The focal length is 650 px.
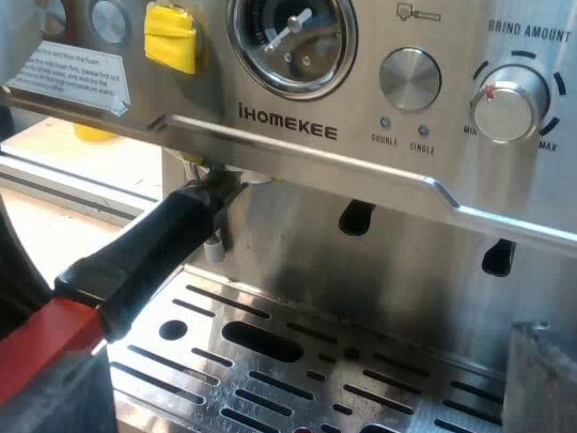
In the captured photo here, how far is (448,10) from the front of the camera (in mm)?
189

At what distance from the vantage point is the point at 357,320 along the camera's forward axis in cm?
42.4

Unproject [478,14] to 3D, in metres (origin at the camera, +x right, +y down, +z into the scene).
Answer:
(0.053, -0.057, 0.186)

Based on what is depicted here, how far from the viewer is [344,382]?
38.3 centimetres

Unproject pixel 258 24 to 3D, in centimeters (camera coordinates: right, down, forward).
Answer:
(-1.0, -6.5, 22.2)

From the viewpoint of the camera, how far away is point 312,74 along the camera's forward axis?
22.1 cm

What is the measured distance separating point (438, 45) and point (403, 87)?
17 millimetres

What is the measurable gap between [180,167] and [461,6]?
27.8 centimetres

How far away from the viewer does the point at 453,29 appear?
0.627 feet

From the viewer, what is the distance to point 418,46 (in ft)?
0.653

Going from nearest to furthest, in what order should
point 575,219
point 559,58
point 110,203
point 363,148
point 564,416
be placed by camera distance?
point 564,416 → point 559,58 → point 575,219 → point 363,148 → point 110,203

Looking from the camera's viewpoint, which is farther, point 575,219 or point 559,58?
point 575,219

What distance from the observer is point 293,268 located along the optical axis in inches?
16.90

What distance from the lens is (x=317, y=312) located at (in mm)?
433

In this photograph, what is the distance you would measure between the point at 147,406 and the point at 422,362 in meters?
0.164

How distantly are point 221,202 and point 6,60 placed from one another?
11.9 cm

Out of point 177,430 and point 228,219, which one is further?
point 228,219
